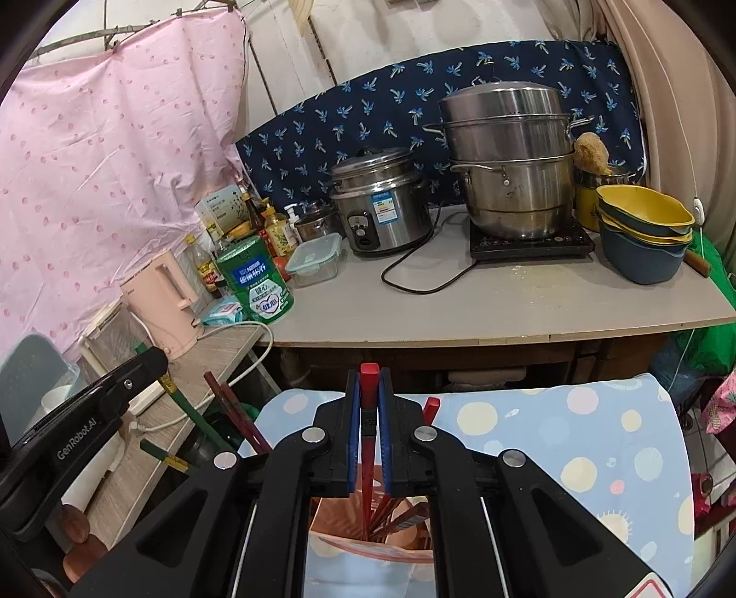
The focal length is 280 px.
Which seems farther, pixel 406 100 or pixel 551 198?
pixel 406 100

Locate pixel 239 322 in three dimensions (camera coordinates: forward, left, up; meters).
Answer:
(0.652, 0.322, -0.032)

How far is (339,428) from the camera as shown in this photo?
0.083 metres

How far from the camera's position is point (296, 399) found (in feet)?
1.597

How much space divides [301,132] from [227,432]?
3.253 ft

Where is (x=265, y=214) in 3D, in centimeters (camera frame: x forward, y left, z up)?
(91.6, 36.6, 33.4)

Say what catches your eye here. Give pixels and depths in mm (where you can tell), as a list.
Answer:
- blue dotted cloth (574, 441): 256 mm
- red chopstick (368, 451)

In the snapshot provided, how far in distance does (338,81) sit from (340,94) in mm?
146

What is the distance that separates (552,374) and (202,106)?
1.433 meters

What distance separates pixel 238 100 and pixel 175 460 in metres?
1.269

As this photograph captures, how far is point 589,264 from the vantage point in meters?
0.466

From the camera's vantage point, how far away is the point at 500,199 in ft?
1.592

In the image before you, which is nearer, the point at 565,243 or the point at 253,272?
the point at 565,243

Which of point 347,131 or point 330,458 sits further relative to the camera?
point 347,131

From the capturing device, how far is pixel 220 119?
808 mm

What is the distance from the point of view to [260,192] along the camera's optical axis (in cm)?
108.3

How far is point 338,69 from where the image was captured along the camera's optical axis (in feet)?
2.495

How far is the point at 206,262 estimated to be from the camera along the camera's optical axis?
88.3cm
